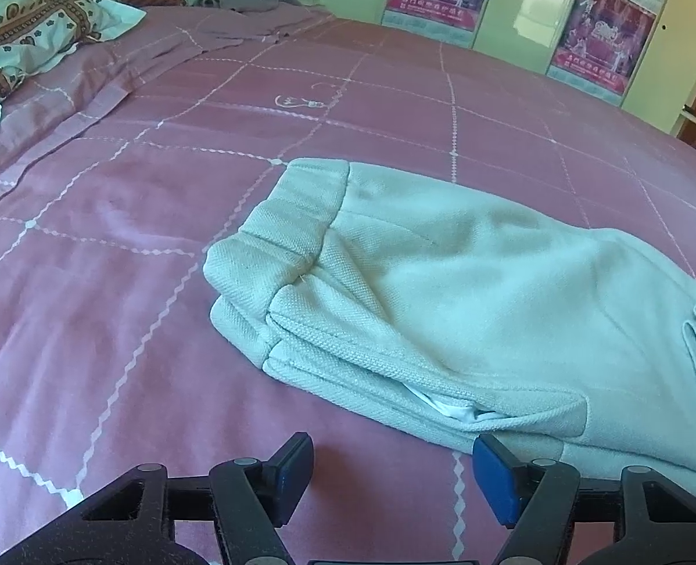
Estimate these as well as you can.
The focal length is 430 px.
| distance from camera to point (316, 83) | 0.548 m |
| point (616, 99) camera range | 1.686 m |
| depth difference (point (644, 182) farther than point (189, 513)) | 0.480 m |
